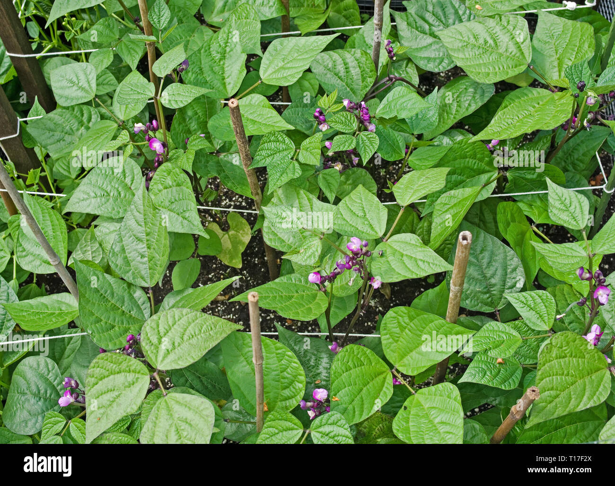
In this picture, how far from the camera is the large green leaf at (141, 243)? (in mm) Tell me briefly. About 897 mm from the camera.
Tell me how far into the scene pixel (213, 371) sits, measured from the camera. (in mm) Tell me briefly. I'd say 928 mm.
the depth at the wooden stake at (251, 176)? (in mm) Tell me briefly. It's about 993 mm away.
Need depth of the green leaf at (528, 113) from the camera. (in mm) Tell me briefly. It's roughly 978 mm from the lens.
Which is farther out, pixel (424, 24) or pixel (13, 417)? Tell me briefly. Pixel (424, 24).
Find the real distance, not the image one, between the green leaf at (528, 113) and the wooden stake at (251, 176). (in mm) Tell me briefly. It comes to 340 mm.
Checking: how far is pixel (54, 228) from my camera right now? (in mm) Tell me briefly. Maybe 995 mm.
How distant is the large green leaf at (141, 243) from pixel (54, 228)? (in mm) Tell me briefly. 160 mm
